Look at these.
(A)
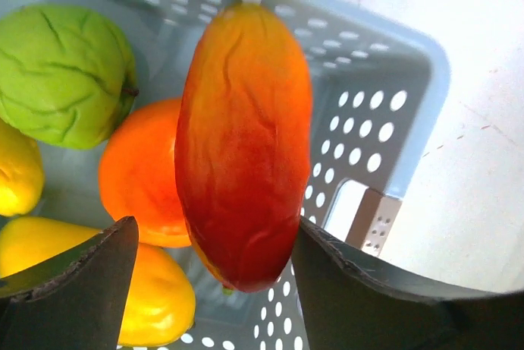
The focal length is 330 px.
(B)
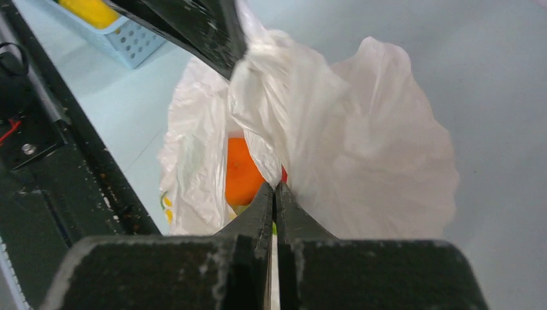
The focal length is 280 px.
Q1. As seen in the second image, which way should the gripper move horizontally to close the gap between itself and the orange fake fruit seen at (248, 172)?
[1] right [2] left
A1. 2

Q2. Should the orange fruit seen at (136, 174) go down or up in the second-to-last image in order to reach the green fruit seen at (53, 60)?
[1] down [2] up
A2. 2

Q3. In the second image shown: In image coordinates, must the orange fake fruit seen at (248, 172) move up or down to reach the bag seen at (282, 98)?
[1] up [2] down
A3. 1

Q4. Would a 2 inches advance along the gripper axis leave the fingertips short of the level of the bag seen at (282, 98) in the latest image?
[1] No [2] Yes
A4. 1

